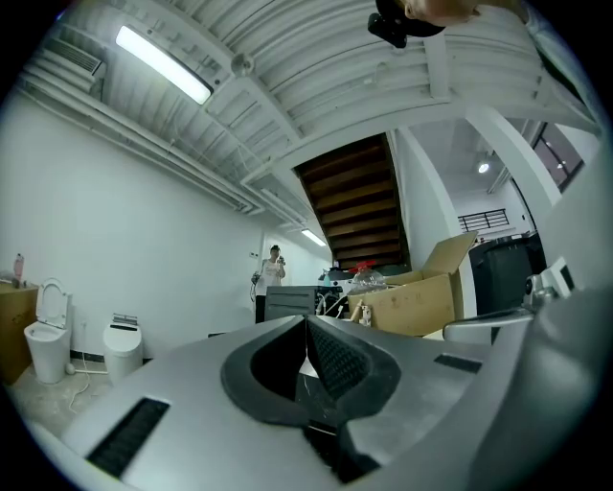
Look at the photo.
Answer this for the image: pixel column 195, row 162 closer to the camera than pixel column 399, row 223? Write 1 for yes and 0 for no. 1
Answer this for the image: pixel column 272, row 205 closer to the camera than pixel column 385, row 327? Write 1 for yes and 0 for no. 0
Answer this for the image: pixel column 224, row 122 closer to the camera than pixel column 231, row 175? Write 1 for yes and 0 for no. 1
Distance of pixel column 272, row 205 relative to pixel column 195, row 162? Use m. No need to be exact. 1.4 meters or so.
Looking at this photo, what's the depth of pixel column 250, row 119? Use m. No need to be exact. Maybe 1.3 meters.
